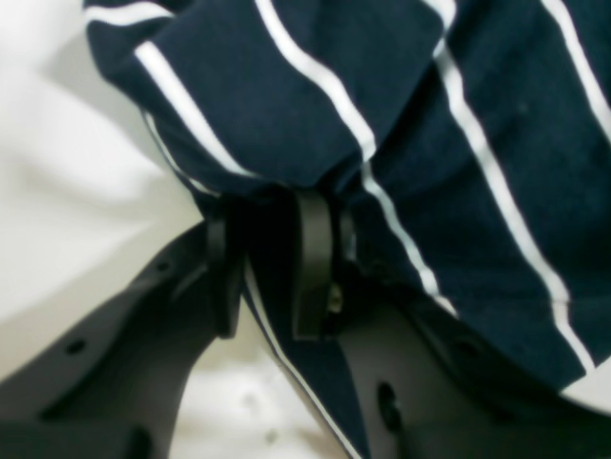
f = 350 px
pixel column 54, row 43 depth (centimeters) = 9.4
est. distance pixel column 76, row 44 to pixel column 93, row 287 (centimeters) = 7.6
pixel column 49, row 131 camera distance (centimeters) = 9.9
